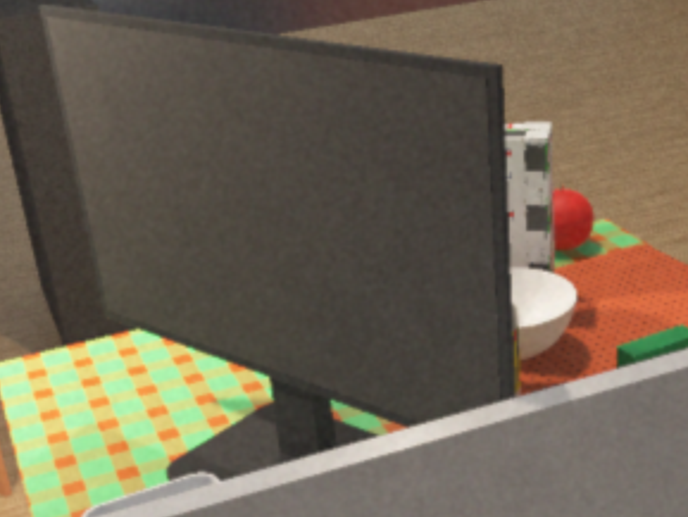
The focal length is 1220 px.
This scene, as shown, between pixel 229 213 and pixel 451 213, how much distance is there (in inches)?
10.08

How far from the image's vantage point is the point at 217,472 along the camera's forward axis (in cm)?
117.2

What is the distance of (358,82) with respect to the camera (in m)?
0.93

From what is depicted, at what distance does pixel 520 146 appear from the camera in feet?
4.54

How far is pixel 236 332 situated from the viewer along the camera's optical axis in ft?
3.78

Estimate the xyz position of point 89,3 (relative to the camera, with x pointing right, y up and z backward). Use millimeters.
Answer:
(-520, 520, -2589)

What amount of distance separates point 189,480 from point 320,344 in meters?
0.17

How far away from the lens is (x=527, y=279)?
55.26 inches

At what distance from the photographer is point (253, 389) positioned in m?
1.34

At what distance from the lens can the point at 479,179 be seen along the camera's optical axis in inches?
34.79

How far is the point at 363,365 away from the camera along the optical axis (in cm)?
104.6

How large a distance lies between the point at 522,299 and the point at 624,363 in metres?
0.20

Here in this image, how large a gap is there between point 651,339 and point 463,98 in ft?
1.61

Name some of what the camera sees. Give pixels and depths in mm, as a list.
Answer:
- monitor [296,220]: 1037 mm

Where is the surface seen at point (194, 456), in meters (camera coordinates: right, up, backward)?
(-0.148, -0.195, -1.204)
